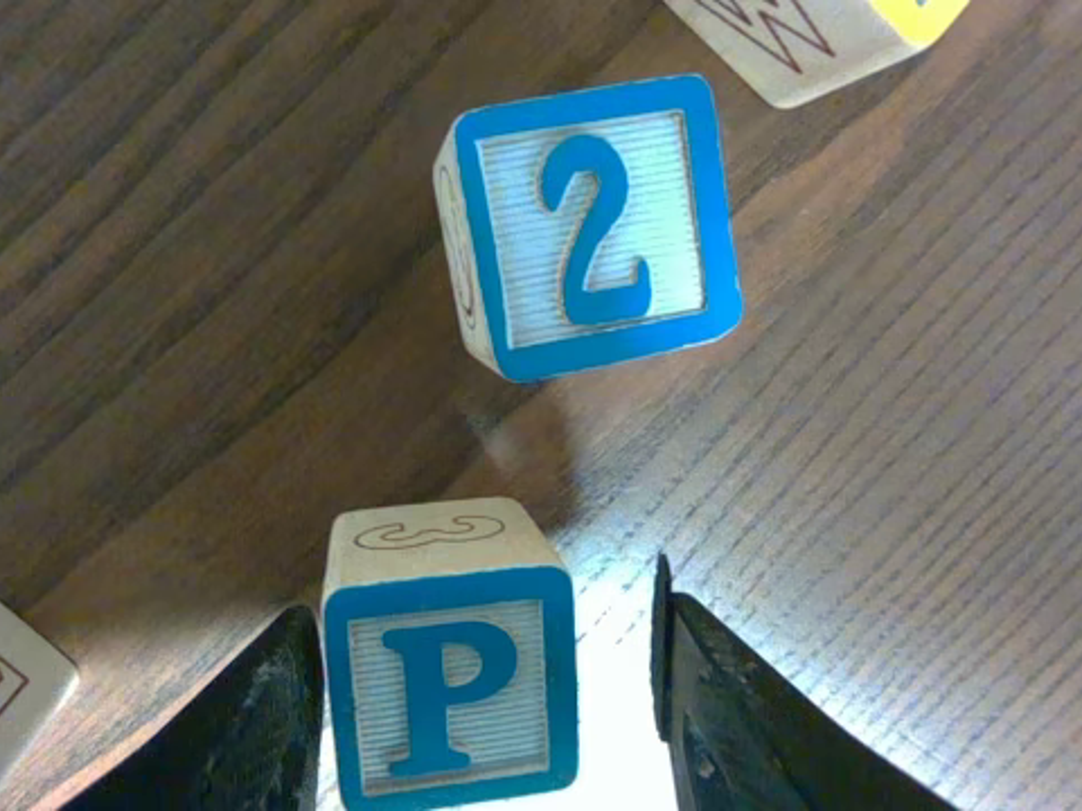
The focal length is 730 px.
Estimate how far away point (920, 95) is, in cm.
11.5
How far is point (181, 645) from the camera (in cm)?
11.0
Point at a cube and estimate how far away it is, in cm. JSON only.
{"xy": [582, 201], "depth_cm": 8.0}
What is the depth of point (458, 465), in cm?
11.2
